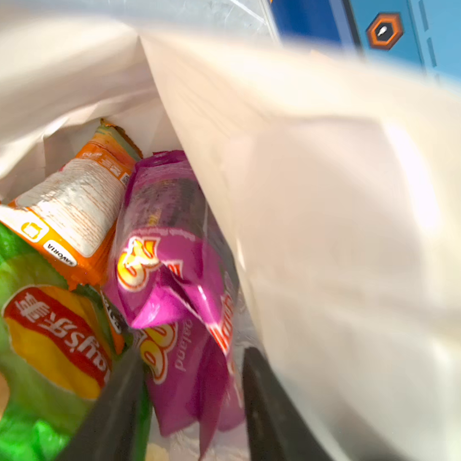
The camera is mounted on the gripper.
If you stood where the camera is, facing the same way, which way, left or right, would you turn your head to look straight at the orange packet at pixel x=75, y=213?
A: right B: left
B: left
Which way, leftward or rightward in the camera's view, must the orange packet at pixel x=75, y=213 be slid to knock into the purple packet at pixel x=175, y=288?
A: leftward B: rightward
B: rightward
